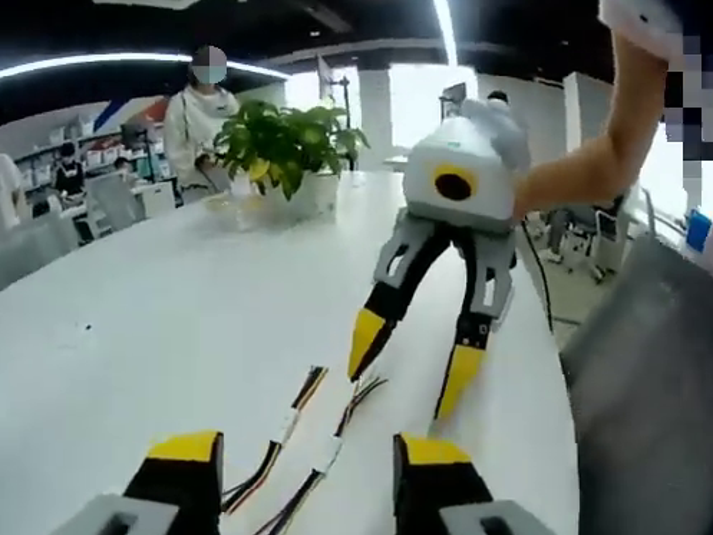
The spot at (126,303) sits 15 in from the camera.
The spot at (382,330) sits 8 in from the camera.
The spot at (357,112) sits 206 in from the camera.
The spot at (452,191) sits 7 in from the camera.
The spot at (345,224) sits 29 in from the camera.
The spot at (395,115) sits 199 in from the camera.
